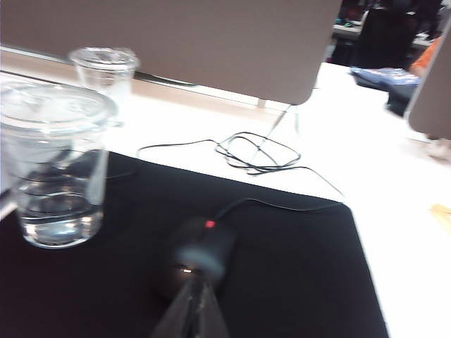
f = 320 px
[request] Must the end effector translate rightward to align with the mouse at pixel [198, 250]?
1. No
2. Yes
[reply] 1
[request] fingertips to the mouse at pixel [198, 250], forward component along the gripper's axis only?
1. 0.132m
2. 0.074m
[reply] 1
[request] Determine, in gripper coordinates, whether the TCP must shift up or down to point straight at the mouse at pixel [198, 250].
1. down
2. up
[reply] 1
